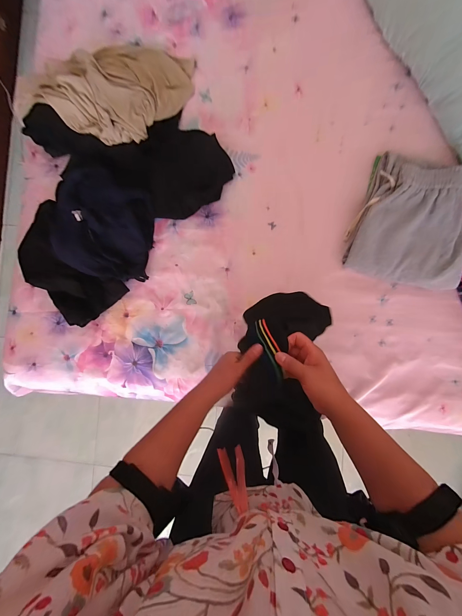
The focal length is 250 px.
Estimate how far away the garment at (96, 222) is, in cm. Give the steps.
Edge pixels: (100, 165), (101, 279)
Physical size ≈ 31.2 cm
Apparent size = √((101 - 100)² + (279 - 165)²) = 114 px
Distance = focal length × physical size / apparent size = 250 × 31.2 / 114 = 68.4 cm
